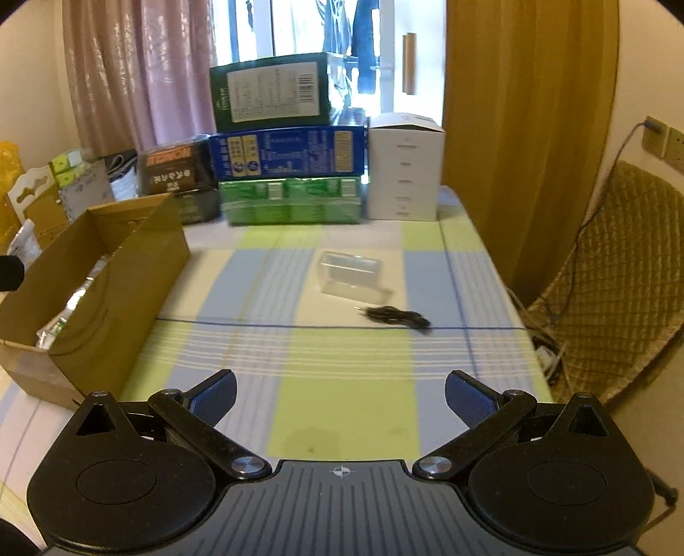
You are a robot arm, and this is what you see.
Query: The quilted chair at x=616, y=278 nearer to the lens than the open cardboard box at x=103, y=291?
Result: no
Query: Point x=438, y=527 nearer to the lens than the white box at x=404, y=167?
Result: yes
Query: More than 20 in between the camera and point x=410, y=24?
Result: yes
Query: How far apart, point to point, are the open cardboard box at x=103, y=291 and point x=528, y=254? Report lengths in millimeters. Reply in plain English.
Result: A string stretched from the open cardboard box at x=103, y=291 to point x=528, y=254 would measure 1006 mm.
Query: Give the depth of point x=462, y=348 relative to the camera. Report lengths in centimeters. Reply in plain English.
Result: The depth of point x=462, y=348 is 36.9 cm.
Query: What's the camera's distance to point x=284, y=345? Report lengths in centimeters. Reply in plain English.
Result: The camera is separated from point x=284, y=345 by 38.5 cm.
